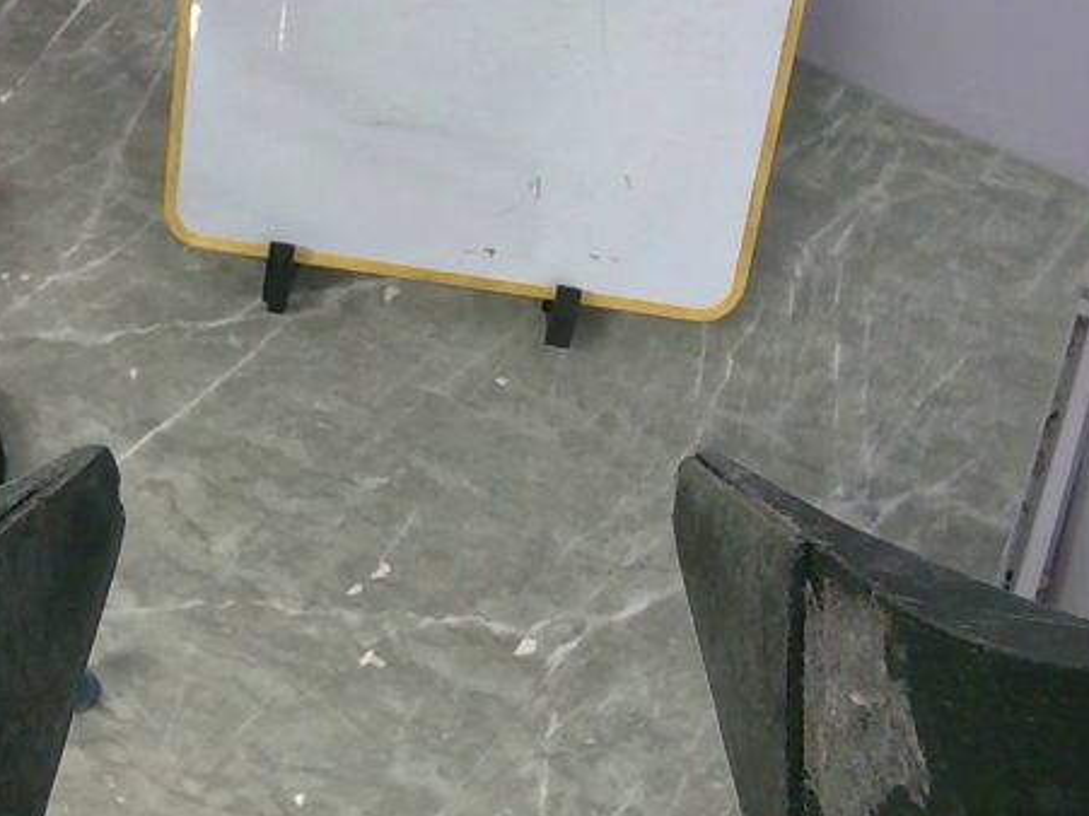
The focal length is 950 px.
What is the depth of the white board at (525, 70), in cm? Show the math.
Physical size ≈ 29.4 cm
Edge pixels: (188, 21), (780, 107)
Size in the image = √((780 − 188)² + (107 − 21)²) = 598 px
Distance = focal length × physical size / size in the image = 950 × 29.4 / 598 = 46.7 cm
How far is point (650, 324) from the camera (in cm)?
51.0
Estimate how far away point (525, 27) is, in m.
0.460
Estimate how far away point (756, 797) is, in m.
0.112
